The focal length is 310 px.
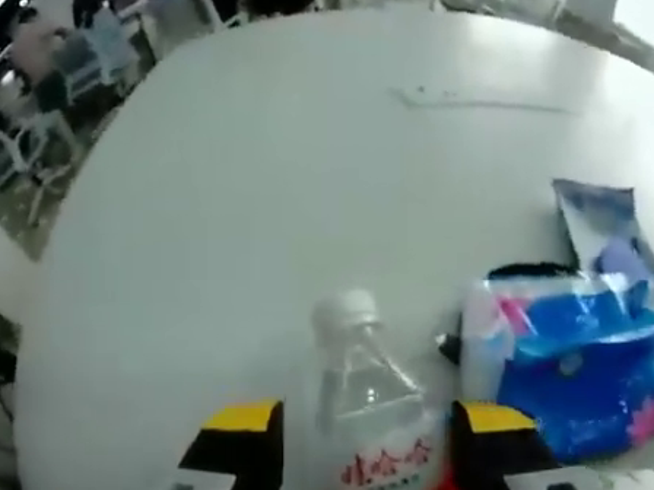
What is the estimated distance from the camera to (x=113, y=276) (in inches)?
8.48

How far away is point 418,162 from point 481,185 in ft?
0.186

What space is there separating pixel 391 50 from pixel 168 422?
543 mm

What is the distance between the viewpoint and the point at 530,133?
0.900 feet

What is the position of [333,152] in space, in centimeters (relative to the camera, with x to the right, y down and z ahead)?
(0.5, -8.2, 26.7)

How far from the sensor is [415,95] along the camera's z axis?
1.061 feet

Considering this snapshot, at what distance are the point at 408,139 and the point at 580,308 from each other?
0.209m

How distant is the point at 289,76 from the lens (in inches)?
15.13

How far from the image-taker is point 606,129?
29.1 centimetres

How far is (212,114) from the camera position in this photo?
0.344 meters

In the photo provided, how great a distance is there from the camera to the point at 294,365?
163 millimetres

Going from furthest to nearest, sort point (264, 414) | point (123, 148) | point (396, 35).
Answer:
point (396, 35) > point (123, 148) > point (264, 414)

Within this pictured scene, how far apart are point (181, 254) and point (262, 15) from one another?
245.3cm

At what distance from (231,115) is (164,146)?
0.286 ft

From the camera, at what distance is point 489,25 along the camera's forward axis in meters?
0.593

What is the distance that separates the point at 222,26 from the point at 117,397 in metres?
2.086

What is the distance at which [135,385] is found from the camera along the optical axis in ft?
0.529

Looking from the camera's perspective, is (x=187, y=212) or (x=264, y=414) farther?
(x=187, y=212)

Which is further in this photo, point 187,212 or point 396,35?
point 396,35

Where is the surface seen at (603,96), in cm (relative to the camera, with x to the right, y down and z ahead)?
(51.3, -30.9, 36.3)

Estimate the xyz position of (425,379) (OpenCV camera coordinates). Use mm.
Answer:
(52, 73, 150)

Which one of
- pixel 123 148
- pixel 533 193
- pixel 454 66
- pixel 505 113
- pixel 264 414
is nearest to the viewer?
pixel 264 414

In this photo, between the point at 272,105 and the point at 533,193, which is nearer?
the point at 533,193
